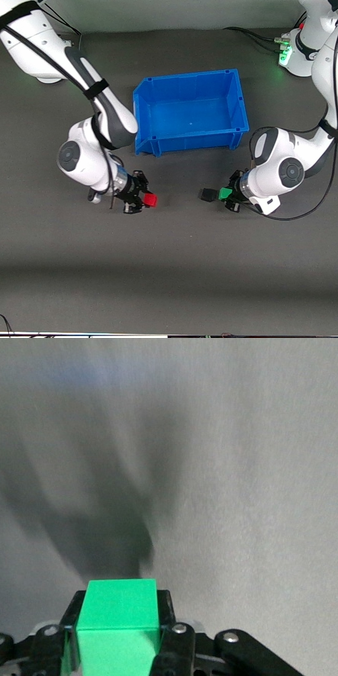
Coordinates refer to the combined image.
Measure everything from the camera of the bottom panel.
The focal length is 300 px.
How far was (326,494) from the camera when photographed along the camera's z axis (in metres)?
0.159

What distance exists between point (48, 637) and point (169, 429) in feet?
0.339

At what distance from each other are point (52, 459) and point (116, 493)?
3.6 cm

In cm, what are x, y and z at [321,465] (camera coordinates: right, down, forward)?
(7.5, -2.1, 15.2)

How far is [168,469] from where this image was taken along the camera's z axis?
0.149 m

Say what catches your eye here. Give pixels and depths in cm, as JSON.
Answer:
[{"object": "green cube", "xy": [119, 640], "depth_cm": 12.1}]

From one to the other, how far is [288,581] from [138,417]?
0.132 m

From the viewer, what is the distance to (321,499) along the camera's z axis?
16.1 centimetres

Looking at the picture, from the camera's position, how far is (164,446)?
0.472 feet

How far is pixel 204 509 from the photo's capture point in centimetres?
16.1

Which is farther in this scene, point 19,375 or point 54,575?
point 54,575

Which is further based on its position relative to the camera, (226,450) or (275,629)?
(275,629)

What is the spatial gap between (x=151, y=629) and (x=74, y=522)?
0.073m

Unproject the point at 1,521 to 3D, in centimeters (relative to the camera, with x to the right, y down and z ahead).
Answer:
(-9.4, 0.8, 15.8)

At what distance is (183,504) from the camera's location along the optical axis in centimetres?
15.8

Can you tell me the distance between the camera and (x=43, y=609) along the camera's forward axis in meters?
0.190

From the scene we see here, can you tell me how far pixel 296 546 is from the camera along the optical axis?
174mm

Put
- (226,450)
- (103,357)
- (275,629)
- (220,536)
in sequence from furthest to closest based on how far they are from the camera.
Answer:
(275,629) > (220,536) > (226,450) > (103,357)
